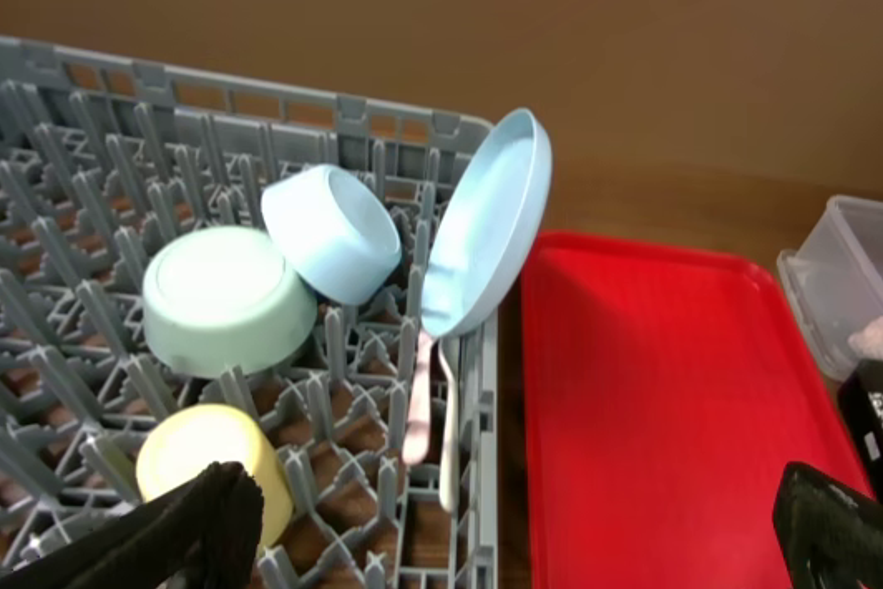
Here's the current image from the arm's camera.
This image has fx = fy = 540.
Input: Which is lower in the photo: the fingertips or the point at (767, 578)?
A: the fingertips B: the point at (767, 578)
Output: B
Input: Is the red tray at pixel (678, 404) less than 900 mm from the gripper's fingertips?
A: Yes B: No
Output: A
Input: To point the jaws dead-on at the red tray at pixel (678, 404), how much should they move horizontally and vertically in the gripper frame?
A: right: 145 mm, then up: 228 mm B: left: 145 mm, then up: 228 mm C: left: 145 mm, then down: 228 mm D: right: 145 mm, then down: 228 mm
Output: D
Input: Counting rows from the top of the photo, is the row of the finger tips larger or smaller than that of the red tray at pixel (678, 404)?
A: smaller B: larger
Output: B
